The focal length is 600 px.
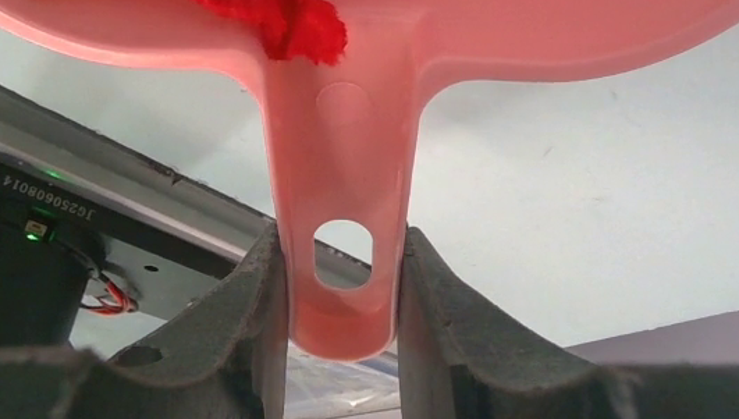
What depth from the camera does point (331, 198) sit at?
0.370ft

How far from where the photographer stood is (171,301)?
11.63 inches

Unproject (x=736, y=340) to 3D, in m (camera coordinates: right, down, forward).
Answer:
(0.177, 0.063, 0.298)

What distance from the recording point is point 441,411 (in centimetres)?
7.2

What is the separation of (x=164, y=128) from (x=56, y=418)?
0.168 metres

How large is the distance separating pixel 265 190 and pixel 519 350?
0.153 m

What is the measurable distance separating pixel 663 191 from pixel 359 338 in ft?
0.421

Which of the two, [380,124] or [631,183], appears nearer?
[380,124]

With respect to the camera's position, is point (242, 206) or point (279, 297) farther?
point (242, 206)

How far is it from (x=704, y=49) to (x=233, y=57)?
12.1cm

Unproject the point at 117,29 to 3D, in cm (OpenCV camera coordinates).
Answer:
(-3.9, -2.8, 9.0)

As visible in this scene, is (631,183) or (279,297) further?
(631,183)

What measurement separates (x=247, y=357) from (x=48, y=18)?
60mm

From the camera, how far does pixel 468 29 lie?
0.101 m

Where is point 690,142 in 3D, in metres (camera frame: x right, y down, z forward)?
(0.097, -0.020, 0.182)

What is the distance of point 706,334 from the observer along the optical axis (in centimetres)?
30.2

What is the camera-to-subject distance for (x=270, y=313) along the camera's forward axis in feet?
0.306

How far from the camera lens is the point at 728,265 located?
24.8 centimetres

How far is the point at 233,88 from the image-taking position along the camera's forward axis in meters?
0.171

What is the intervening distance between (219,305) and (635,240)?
0.189 m

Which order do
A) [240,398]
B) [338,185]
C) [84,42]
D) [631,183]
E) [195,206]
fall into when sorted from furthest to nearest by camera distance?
[195,206]
[631,183]
[338,185]
[84,42]
[240,398]

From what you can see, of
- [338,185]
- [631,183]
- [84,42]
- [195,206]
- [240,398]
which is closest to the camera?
[240,398]

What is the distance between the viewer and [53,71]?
16.8 centimetres
